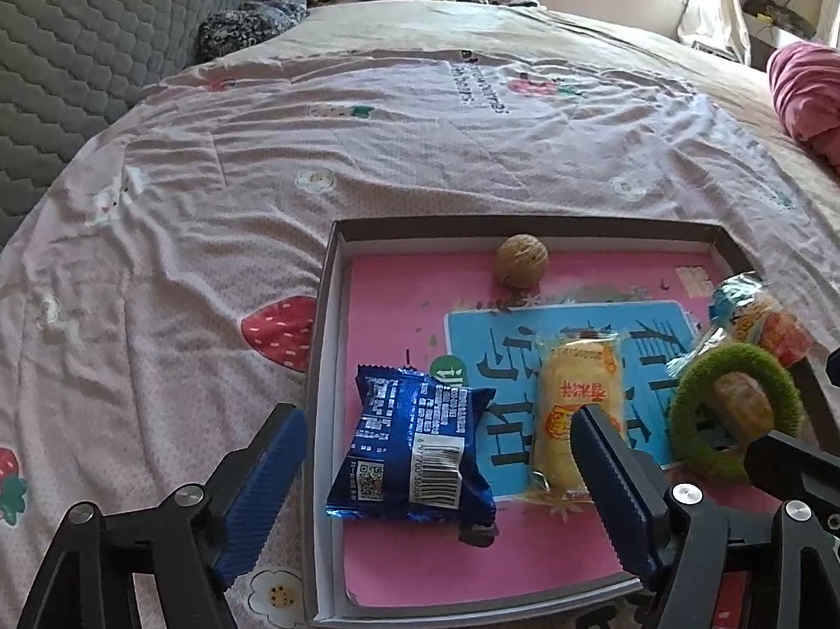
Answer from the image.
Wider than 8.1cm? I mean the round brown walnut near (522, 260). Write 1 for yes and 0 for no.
0

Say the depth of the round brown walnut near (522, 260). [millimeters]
The round brown walnut near (522, 260) sits about 255mm away.

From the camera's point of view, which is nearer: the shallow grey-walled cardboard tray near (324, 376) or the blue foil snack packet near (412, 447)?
The blue foil snack packet is closer.

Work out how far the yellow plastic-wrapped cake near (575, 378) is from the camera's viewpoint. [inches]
Around 7.6in.

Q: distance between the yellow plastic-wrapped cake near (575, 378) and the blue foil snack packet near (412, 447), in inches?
Somewhere around 3.3in.

